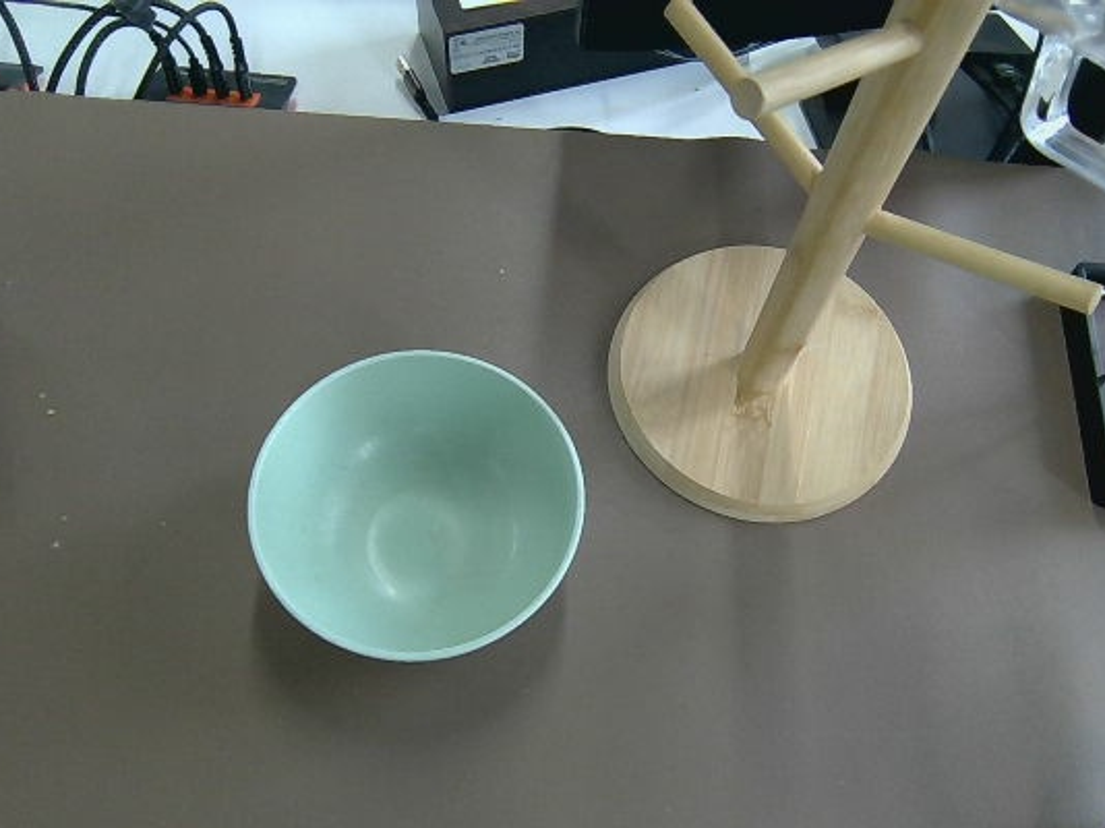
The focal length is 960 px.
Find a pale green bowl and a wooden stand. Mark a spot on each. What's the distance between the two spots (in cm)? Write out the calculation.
Pale green bowl: pixel (419, 491), depth ≈ 43.1 cm
Wooden stand: pixel (758, 373), depth ≈ 44.6 cm
Offset in the image plane ≈ 16.5 cm
Depth offset = 44.6 − 43.1 = 1.5 cm
Distance = √(offset in the image plane² + depth offset²) = √(16.5² + 1.5²) = 16.6 cm
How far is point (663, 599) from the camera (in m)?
0.433
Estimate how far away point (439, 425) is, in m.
0.425
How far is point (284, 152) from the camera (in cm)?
51.6
